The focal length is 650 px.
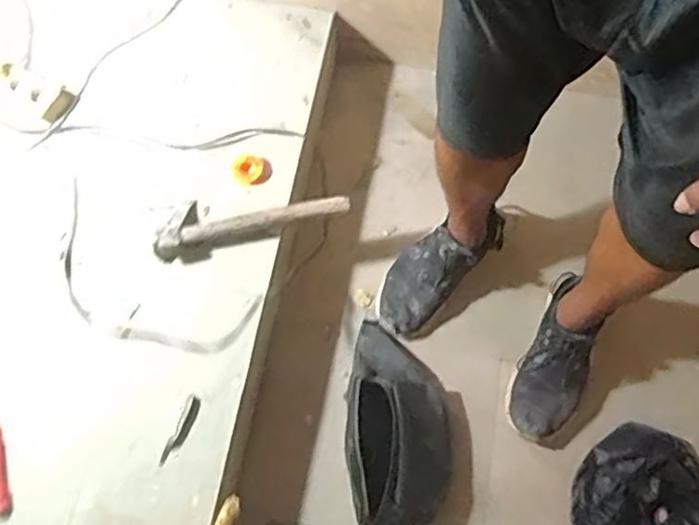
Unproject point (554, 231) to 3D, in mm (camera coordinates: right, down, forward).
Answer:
(375, -56, 1180)

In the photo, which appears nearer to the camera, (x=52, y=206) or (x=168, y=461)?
(x=168, y=461)

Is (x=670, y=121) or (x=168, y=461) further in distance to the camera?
(x=168, y=461)

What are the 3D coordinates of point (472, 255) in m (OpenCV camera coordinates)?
(0.206, -0.013, 1.086)

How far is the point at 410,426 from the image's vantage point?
3.366ft

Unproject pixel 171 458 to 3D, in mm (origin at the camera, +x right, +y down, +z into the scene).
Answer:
(-257, 282, 942)

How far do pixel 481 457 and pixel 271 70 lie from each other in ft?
2.511

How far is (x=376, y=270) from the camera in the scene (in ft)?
3.803

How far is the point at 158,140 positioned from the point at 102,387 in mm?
426

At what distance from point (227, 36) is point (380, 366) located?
0.660 metres

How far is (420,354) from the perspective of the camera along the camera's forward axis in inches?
43.82

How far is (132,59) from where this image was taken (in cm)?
117.5

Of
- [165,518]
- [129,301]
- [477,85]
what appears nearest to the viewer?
[477,85]

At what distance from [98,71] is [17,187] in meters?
0.251

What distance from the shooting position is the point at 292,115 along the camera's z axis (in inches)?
44.57

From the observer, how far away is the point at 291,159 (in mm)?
1106

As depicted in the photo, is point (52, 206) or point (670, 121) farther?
point (52, 206)

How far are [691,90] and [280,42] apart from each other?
80.7 cm

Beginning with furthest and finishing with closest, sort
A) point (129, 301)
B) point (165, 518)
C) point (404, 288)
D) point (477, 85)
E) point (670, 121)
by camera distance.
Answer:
point (404, 288) → point (129, 301) → point (165, 518) → point (477, 85) → point (670, 121)

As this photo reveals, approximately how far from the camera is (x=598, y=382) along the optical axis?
110.9 cm

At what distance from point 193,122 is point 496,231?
0.565m

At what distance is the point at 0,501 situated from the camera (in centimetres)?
92.0

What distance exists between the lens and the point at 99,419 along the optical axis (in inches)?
38.35
